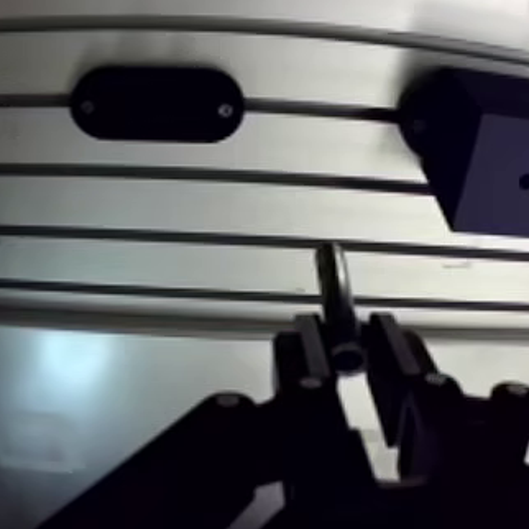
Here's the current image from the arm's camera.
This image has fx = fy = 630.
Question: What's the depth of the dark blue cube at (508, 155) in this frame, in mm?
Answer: approx. 308 mm

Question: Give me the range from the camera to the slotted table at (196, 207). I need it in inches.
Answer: approx. 16.4 in

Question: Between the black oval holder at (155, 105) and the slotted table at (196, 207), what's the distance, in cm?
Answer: approx. 8.7 cm

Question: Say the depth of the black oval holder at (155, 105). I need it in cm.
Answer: approx. 35.0 cm

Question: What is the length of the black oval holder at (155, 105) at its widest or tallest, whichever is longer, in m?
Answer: approx. 0.105 m

